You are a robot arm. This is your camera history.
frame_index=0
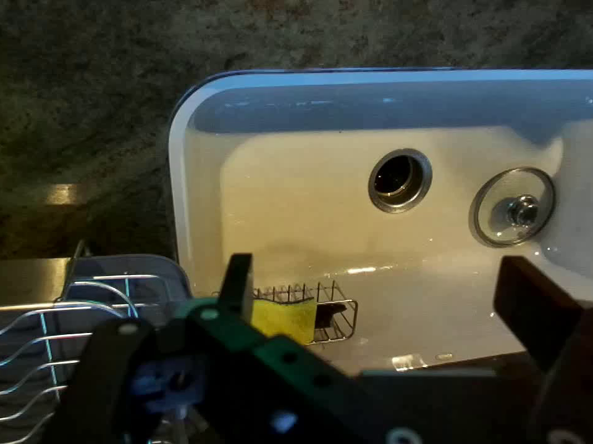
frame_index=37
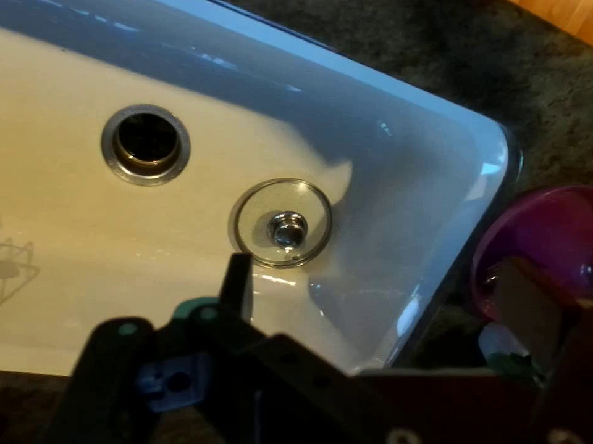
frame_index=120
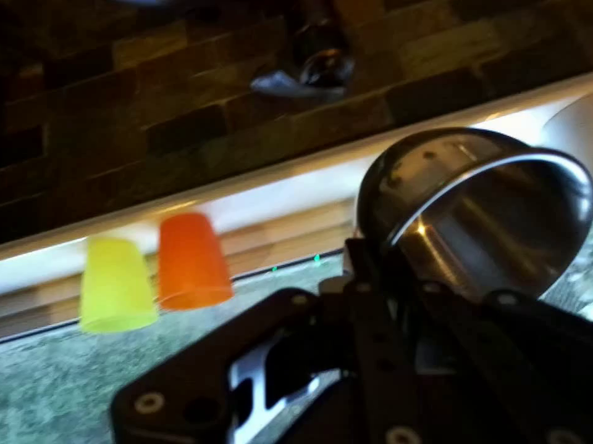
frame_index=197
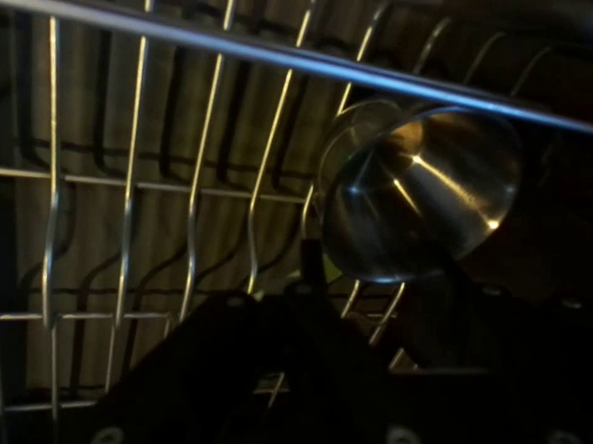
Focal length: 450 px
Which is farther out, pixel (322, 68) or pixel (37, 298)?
Pixel (37, 298).
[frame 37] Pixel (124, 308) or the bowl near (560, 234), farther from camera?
Pixel (124, 308).
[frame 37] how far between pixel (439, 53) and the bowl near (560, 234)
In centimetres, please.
23.3 cm.
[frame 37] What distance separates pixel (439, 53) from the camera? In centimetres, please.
39.1 cm.
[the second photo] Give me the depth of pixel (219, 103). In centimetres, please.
58.3 cm.
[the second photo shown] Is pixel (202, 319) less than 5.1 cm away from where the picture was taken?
No.
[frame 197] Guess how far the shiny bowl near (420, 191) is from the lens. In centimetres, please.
22.2 cm.
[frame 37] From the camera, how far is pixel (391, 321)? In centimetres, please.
60.4 cm.
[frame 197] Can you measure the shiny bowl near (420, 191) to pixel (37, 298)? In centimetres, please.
21.3 cm.
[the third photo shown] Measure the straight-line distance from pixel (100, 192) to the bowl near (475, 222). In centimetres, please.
41.6 cm.
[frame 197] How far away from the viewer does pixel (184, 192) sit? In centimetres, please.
23.9 cm.
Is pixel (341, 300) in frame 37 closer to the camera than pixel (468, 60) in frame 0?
No.
